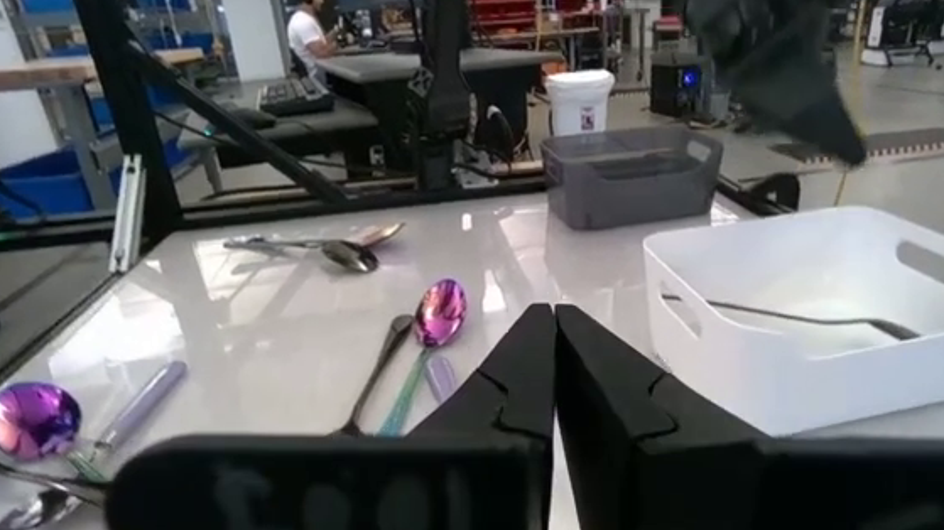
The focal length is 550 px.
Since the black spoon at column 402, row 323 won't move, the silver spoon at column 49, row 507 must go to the right in the image to meet it.
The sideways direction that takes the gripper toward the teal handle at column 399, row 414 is left.
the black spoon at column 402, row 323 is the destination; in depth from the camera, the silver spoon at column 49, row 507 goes farther
